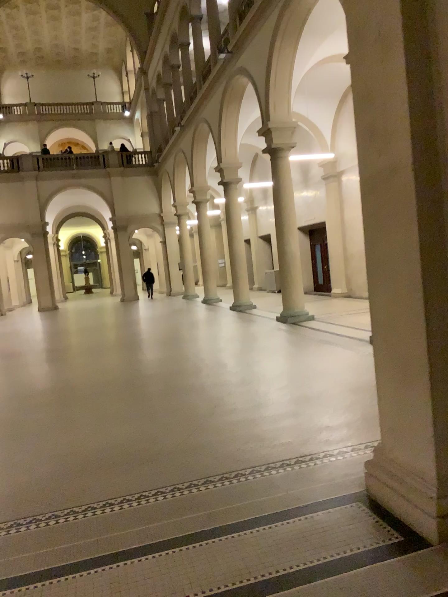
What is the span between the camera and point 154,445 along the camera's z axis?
4.53 metres

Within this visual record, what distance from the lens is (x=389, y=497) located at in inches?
119

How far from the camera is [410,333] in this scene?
280cm

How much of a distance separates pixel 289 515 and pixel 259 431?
1.51 metres

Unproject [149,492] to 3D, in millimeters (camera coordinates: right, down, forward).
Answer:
(-540, 1468, 3637)

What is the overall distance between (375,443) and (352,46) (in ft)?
8.96

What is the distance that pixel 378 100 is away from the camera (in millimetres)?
2852

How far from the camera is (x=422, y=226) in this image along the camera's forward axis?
266cm

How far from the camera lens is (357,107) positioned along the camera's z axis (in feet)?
10.1

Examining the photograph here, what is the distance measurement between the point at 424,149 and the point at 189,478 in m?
2.80

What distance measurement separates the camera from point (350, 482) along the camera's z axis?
342cm

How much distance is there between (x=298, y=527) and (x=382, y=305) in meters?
1.42

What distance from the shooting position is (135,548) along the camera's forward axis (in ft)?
9.54

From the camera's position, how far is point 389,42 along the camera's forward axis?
2699 millimetres

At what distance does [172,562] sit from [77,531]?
78cm

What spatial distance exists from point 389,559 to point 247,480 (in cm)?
127

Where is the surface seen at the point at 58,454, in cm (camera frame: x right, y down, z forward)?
(-149, 148, 450)

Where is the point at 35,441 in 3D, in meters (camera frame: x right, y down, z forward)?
(-1.84, 1.46, 4.87)
